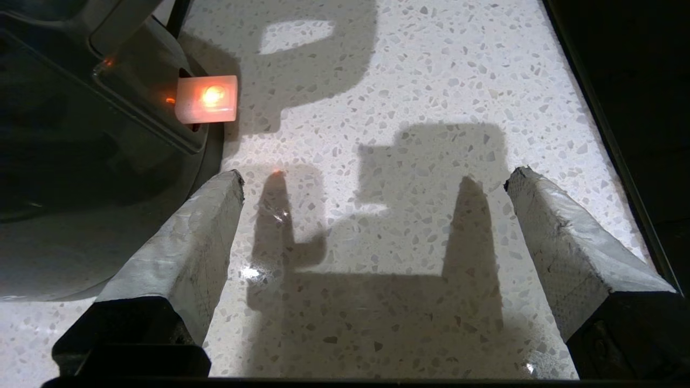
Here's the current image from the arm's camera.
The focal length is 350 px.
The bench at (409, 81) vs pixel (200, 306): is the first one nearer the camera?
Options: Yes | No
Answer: No
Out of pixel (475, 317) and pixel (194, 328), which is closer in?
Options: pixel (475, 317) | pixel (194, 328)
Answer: pixel (194, 328)
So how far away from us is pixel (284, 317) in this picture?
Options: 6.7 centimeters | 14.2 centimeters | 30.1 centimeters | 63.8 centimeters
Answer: 14.2 centimeters
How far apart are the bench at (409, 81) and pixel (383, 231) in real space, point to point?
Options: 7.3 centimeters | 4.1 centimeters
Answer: 7.3 centimeters
